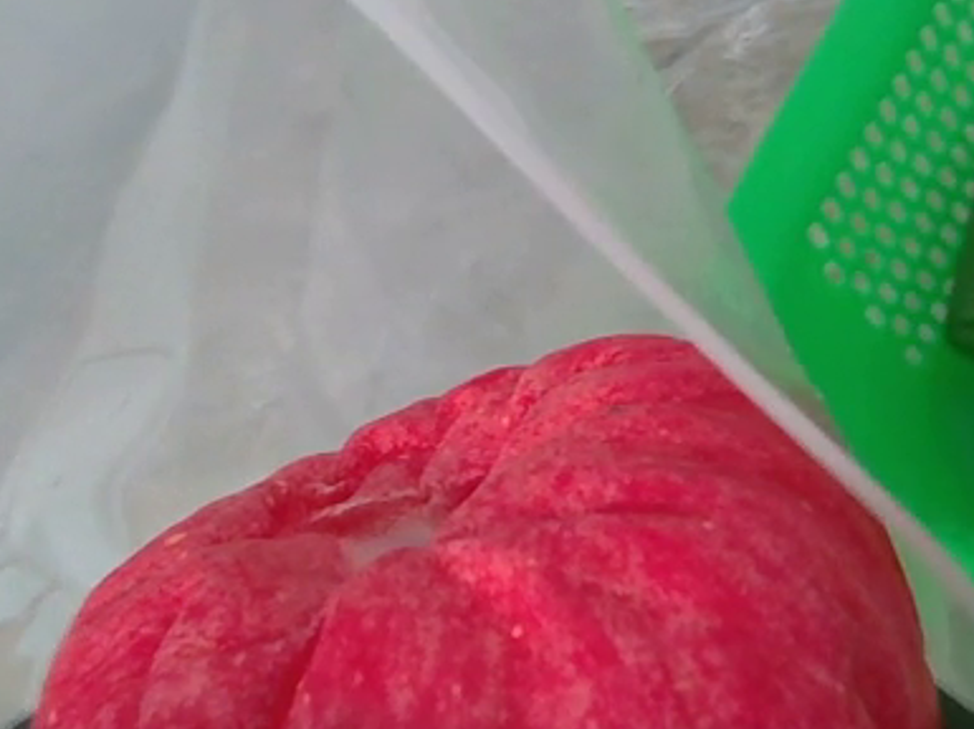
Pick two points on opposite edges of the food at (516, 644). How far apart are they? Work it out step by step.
Actual size ≈ 6.7 cm
Edges: (64, 644), (919, 644)
Size in the image = 919 - 64 = 855 px
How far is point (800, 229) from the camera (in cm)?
24.0
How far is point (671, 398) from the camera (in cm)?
9.7
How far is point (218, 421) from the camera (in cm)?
47.9
